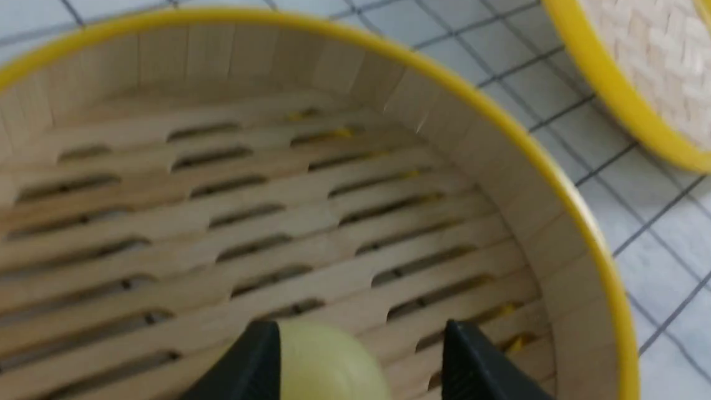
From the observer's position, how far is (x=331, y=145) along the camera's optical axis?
8.64 inches

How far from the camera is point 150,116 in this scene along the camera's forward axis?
0.199 m

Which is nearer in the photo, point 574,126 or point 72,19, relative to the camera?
point 72,19

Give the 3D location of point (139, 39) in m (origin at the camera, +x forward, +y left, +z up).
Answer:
(0.196, 0.075, 0.056)

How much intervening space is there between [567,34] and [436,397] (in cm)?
19.5

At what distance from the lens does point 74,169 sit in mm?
179

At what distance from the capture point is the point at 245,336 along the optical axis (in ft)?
0.342

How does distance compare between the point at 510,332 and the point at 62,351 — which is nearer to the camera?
the point at 62,351

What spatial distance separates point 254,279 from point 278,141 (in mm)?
57

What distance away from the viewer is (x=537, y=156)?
0.676 feet

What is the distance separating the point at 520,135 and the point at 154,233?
0.132 metres

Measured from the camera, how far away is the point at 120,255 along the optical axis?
0.169 m

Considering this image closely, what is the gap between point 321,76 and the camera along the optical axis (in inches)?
9.12

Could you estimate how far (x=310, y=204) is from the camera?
201mm

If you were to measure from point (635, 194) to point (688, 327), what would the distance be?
0.242 feet

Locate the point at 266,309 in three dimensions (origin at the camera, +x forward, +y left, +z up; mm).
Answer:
(175, 28, -34)

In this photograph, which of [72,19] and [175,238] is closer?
[175,238]
